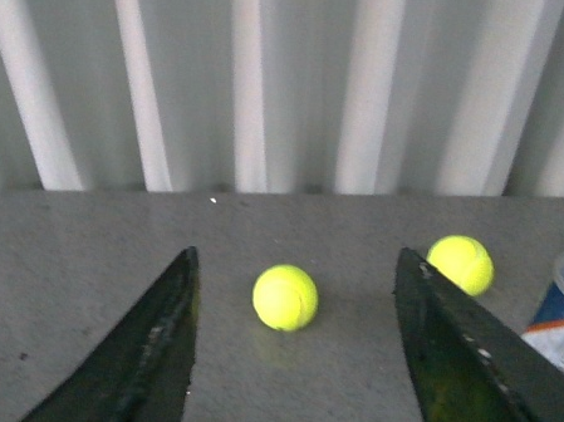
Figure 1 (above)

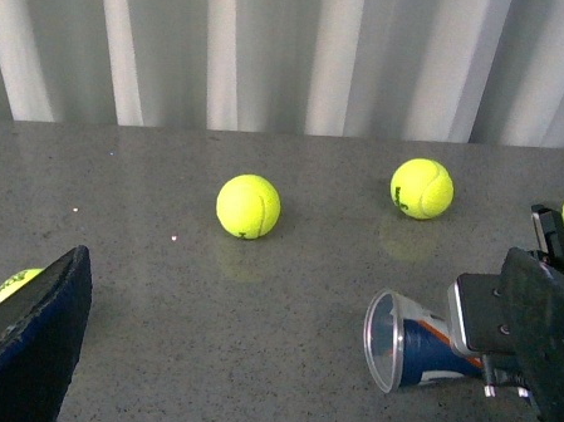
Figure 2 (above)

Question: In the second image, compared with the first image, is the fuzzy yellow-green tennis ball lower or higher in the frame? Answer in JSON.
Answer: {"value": "higher"}

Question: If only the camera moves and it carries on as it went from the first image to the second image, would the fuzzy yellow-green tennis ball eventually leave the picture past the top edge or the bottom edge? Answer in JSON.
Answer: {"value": "the top edge"}

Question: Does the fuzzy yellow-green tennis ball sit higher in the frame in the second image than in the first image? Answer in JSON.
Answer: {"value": "yes"}

